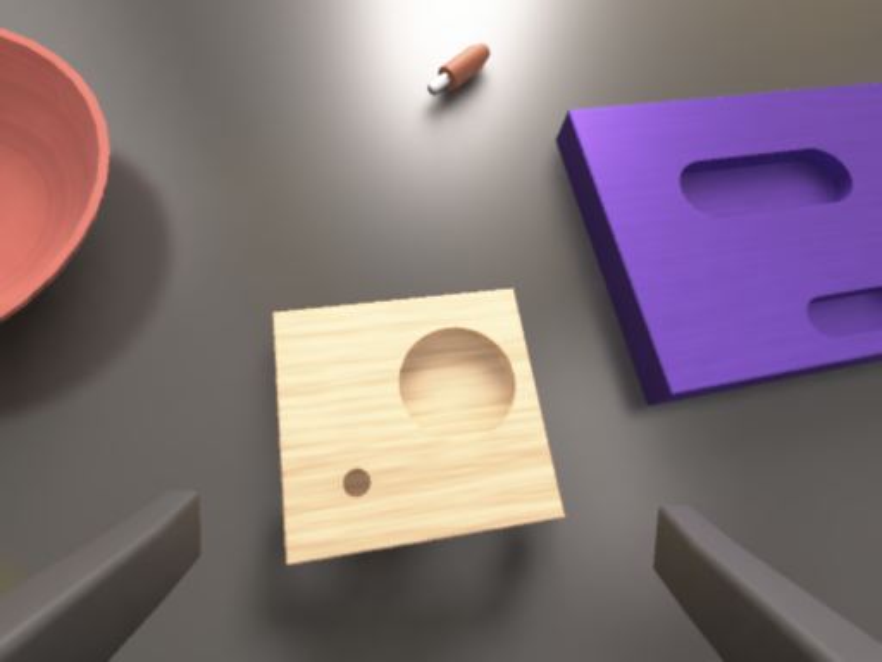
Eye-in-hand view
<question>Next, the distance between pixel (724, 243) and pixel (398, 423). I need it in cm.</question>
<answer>14.5</answer>
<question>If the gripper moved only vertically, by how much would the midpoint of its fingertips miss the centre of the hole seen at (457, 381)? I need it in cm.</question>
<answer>5.1</answer>
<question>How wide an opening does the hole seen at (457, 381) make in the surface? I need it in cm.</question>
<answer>4.1</answer>
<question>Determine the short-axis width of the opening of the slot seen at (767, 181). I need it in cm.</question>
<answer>2.8</answer>
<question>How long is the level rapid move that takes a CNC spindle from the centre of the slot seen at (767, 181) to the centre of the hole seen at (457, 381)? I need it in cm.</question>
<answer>15.8</answer>
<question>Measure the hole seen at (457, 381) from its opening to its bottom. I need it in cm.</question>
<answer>0.8</answer>
